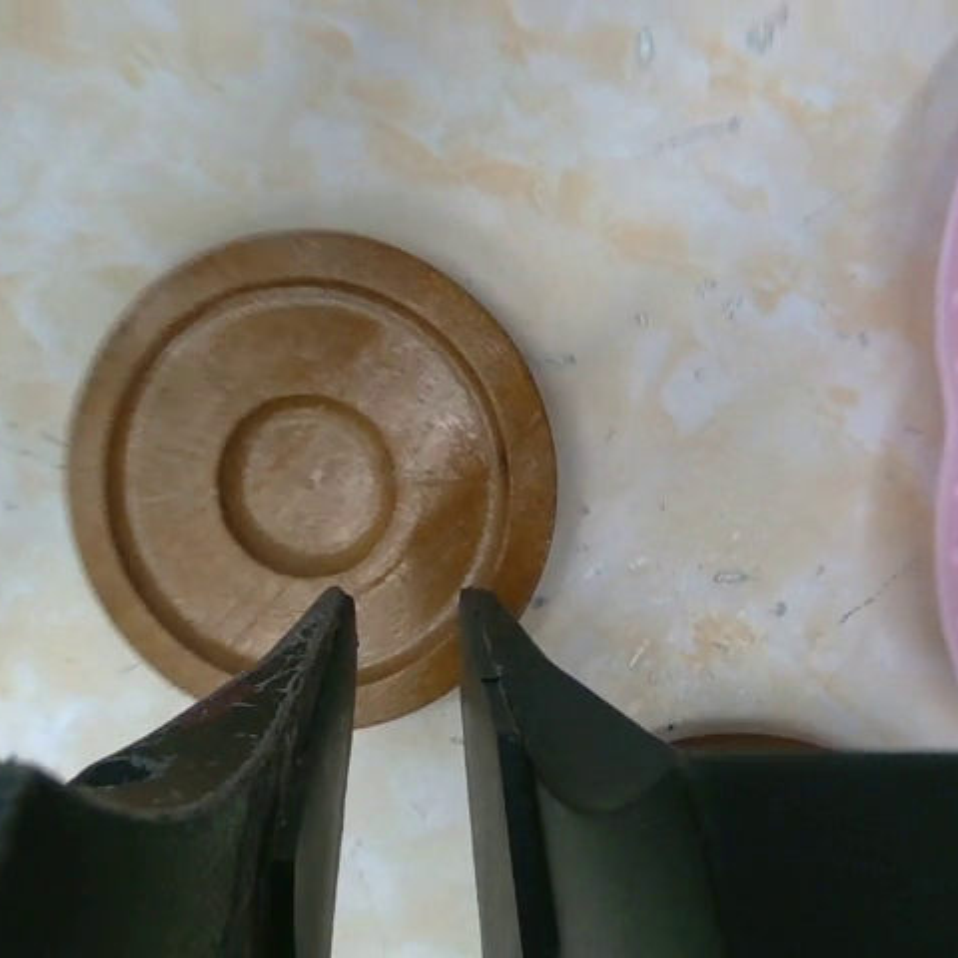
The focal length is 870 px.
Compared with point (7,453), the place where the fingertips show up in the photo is lower.
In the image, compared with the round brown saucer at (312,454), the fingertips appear lower.
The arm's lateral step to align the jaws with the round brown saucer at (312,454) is 2.3 cm to the left.
